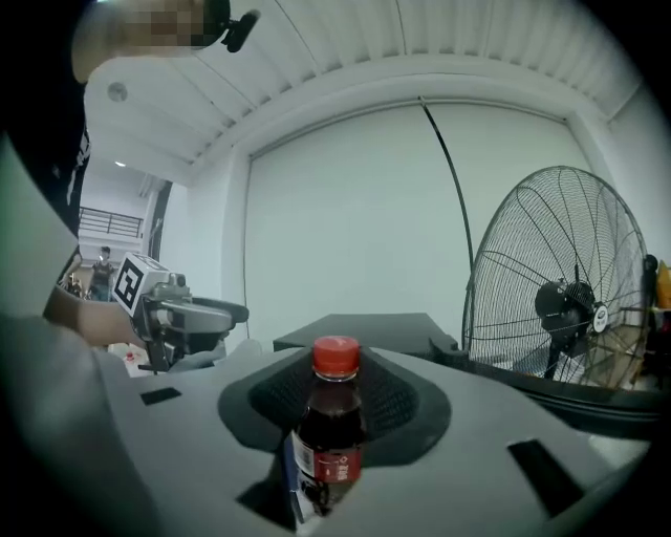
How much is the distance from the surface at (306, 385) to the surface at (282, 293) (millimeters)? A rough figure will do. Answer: Somewhere around 1100 mm.
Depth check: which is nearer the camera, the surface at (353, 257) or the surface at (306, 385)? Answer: I'd say the surface at (306, 385).
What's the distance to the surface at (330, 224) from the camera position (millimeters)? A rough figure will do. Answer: 1023 mm from the camera.
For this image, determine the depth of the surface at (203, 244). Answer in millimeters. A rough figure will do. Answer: 1205 mm.
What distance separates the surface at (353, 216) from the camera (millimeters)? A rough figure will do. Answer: 977 mm.
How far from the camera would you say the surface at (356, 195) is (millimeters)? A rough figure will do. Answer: 977 mm, roughly.
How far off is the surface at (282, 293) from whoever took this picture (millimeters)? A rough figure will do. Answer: 1121 mm from the camera.
